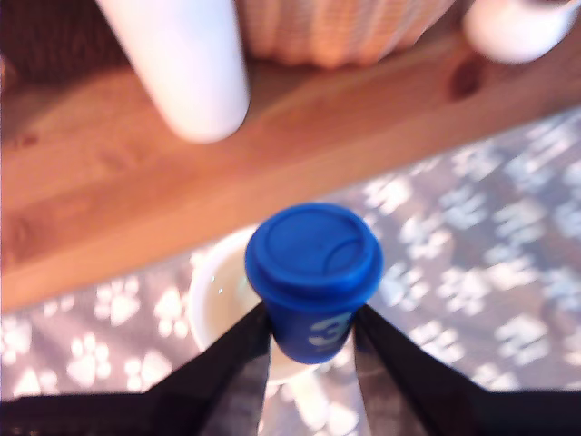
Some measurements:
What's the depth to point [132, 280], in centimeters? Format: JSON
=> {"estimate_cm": 30.7}
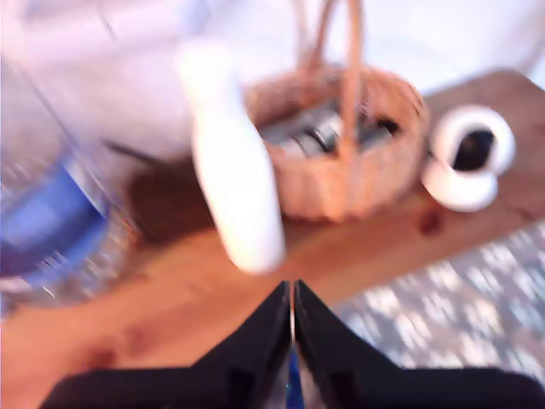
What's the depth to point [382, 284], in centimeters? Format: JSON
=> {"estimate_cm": 44.2}
